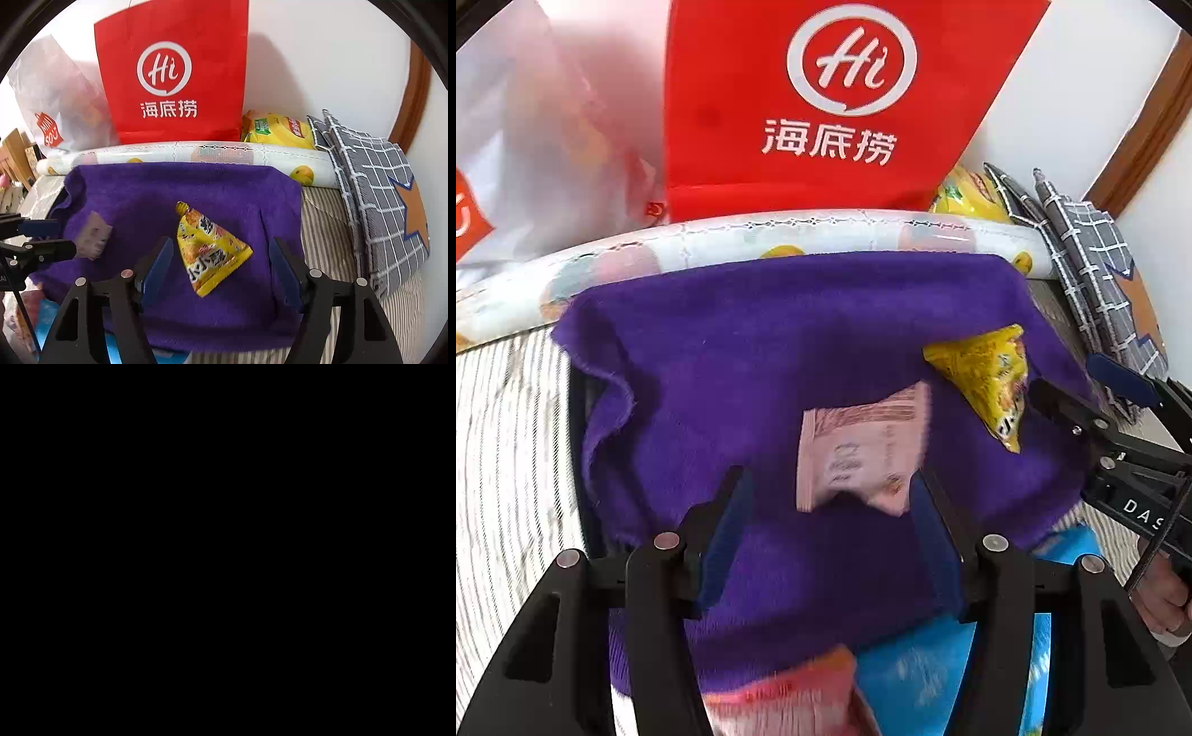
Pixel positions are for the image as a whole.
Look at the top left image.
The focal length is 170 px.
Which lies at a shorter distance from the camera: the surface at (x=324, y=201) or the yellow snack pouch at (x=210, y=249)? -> yellow snack pouch at (x=210, y=249)
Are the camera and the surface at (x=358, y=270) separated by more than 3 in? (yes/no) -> yes
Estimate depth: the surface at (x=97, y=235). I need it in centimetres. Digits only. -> 15.4
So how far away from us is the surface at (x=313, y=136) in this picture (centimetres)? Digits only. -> 28.8
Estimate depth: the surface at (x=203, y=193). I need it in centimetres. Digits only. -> 22.7
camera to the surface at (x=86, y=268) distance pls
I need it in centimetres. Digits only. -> 14.9
